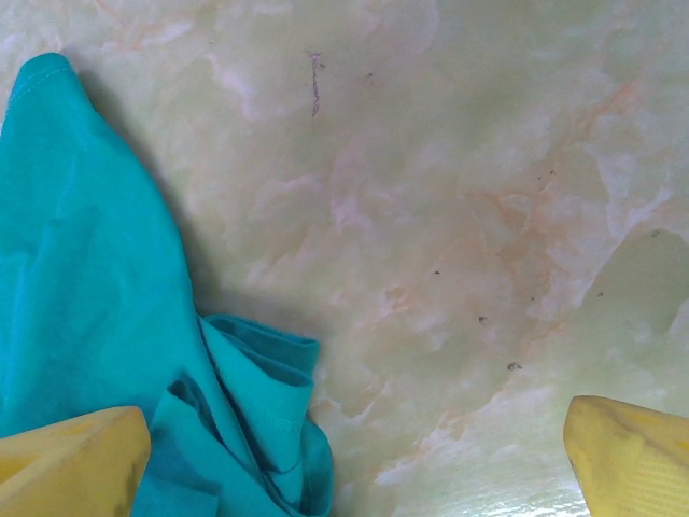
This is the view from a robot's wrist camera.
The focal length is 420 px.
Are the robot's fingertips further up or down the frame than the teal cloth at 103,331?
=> In the frame, the robot's fingertips appear further down.
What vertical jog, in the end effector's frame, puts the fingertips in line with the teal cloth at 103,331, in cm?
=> The gripper should go 4 cm down.
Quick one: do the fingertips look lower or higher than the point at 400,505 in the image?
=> In the image, the fingertips appear higher than the point at 400,505.
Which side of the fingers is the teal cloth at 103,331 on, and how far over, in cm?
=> 11 cm to the left, approximately.
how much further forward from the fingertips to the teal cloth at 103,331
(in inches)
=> 4 in in the pointing direction.
